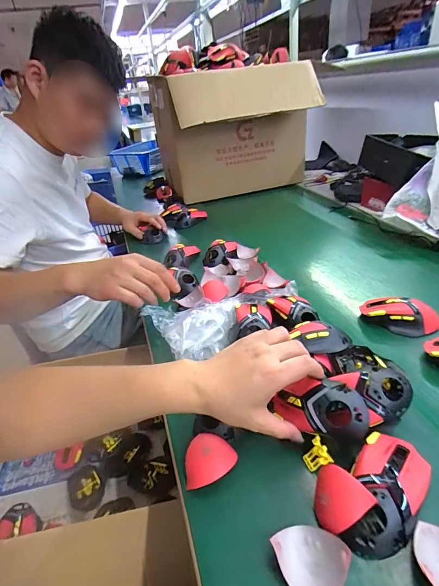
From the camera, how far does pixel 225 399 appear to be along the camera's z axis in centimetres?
33.9

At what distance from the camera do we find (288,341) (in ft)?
1.246

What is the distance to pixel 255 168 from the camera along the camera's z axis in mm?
1188

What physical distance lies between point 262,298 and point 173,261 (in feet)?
0.906

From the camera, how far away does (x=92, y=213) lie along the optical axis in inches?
44.69

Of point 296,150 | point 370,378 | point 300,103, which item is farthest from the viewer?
point 296,150

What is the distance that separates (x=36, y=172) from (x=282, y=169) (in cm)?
83.4

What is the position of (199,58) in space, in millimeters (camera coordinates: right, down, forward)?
(-66, -775, 1075)

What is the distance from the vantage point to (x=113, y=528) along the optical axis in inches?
17.66

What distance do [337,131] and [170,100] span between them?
2.421 feet

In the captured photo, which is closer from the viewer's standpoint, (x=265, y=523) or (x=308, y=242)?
(x=265, y=523)

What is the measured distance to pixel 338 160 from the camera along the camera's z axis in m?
1.392

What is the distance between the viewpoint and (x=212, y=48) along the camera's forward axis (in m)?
1.048

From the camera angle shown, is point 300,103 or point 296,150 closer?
point 300,103

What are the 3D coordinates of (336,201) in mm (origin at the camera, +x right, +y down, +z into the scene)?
(380, -295, 1052)

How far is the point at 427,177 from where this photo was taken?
2.571 ft

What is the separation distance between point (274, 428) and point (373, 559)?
0.137 meters

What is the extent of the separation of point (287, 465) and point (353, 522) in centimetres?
9.1

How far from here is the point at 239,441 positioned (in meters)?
0.396

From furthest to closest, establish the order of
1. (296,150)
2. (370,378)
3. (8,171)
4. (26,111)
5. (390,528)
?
(296,150)
(26,111)
(8,171)
(370,378)
(390,528)

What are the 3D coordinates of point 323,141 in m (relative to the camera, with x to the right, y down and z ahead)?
(0.470, -0.690, 1.473)

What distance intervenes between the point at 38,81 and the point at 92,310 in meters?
0.548

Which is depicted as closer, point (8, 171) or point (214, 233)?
point (8, 171)
